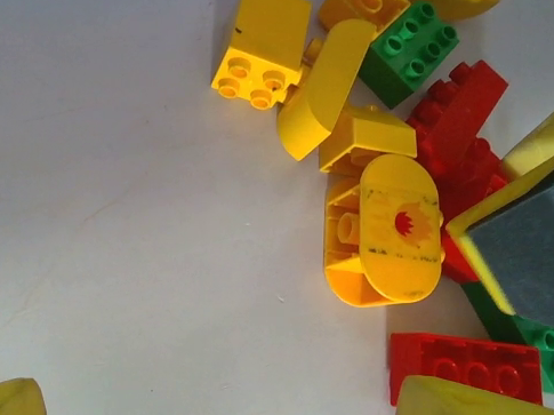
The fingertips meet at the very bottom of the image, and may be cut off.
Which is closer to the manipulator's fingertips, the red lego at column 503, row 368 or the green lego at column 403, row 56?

the red lego

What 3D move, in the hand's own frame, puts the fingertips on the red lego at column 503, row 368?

right: 0.124 m, down: 0.064 m, forward: 0.080 m

